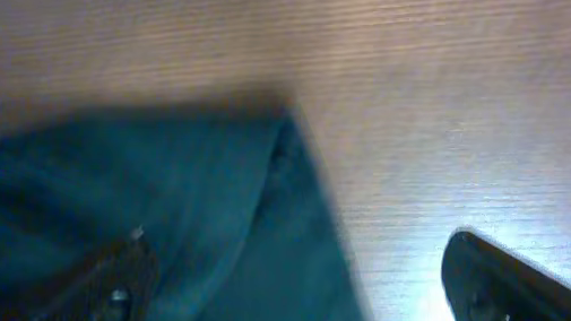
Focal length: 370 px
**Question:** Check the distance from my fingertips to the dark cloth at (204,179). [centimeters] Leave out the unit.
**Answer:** 8.6

